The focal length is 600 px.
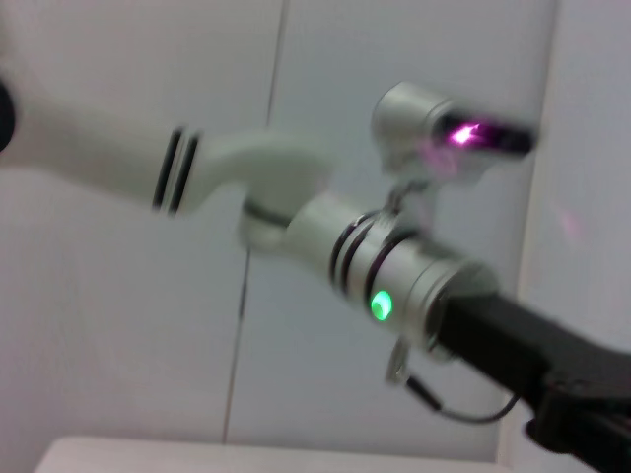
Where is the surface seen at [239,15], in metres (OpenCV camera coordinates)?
(-0.100, -0.270, 0.727)

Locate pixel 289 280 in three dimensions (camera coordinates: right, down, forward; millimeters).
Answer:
(-42, 54, 757)

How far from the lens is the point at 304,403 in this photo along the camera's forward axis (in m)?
0.767

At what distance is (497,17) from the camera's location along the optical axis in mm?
814

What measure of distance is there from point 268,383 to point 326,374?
0.076m

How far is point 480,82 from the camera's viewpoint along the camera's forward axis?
2.665 ft

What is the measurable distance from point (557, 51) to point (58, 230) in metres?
0.683

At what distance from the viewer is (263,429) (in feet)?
2.484

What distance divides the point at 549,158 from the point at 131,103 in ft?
1.781

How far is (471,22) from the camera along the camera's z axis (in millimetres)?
805

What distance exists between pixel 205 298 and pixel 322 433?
23.3 centimetres

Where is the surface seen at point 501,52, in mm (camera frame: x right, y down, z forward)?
(244, -252, 819)

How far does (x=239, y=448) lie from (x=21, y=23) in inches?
21.99

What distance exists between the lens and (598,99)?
74.5cm

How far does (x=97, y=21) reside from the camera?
2.263ft

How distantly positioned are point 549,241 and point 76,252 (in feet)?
1.944

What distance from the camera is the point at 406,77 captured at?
2.575ft

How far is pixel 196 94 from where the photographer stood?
72.0 centimetres
